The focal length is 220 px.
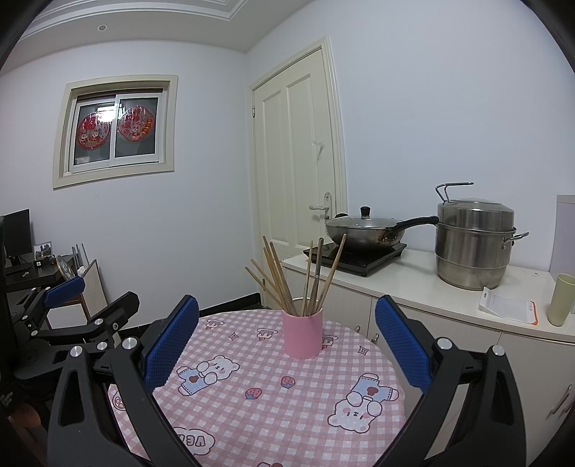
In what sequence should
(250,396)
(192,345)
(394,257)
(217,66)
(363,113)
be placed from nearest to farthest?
(250,396), (192,345), (394,257), (363,113), (217,66)

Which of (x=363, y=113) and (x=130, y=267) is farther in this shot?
(x=130, y=267)

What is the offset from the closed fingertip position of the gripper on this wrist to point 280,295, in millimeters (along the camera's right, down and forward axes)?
(-11, 77, 276)

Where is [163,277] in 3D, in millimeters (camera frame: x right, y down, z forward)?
(-947, 333, 1517)

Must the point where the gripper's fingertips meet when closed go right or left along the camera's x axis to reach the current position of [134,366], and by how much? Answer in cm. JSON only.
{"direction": "left", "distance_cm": 5.3}

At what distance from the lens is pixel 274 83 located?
57.10 inches

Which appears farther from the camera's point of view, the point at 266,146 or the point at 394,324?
the point at 266,146

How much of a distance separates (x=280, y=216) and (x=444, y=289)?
50.35 inches

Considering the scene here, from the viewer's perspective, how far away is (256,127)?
170.7 cm

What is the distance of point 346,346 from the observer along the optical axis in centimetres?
42.6

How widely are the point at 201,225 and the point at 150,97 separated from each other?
1201mm

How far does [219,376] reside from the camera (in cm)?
34.7

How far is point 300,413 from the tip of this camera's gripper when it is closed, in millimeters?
275

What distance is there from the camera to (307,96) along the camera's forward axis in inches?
48.63

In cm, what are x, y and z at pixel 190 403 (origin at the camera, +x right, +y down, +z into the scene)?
(-16.1, 28.6, 26.9)

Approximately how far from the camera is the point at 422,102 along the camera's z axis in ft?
2.324

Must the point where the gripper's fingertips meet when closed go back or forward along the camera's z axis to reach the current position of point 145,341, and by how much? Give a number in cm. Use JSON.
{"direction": "back", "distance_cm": 6.2}

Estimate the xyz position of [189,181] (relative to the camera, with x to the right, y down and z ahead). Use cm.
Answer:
(-74.4, -40.9, 157.3)

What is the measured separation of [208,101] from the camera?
1.550 m

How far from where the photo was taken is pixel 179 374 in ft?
1.114

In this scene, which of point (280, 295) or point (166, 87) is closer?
point (280, 295)

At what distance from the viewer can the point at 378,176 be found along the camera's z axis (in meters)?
0.976

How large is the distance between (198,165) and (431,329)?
175.6 centimetres

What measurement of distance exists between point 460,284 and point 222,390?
2.064ft

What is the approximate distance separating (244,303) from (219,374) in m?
1.677

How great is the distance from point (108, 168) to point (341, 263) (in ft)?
5.585

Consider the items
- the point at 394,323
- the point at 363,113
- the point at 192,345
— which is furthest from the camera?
the point at 363,113
